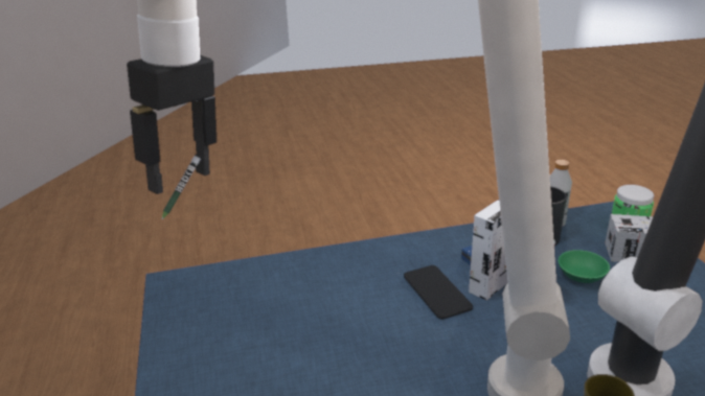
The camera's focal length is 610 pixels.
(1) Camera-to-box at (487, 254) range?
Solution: 111.7 centimetres
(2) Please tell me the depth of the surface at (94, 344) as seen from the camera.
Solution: 228.1 centimetres
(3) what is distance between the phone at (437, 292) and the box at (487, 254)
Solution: 13.1 centimetres
